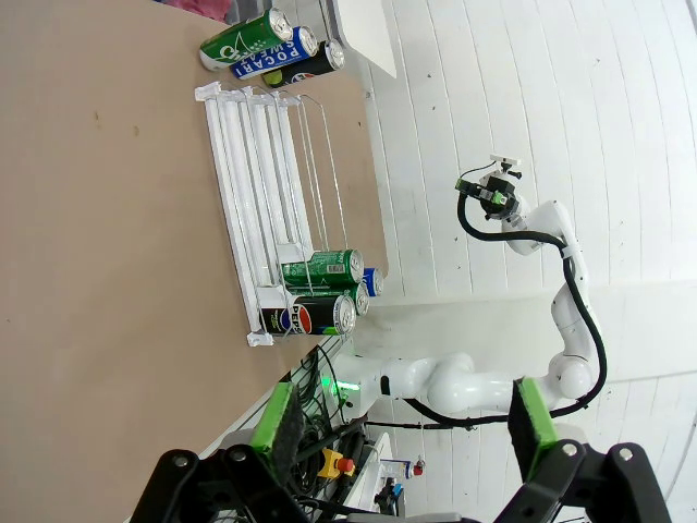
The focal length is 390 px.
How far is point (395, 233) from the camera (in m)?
2.111
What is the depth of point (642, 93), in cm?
139.4
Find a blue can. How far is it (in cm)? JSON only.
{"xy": [371, 275], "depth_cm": 67.7}
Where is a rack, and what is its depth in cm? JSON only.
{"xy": [251, 119], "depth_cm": 58.5}
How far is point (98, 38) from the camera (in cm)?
32.5
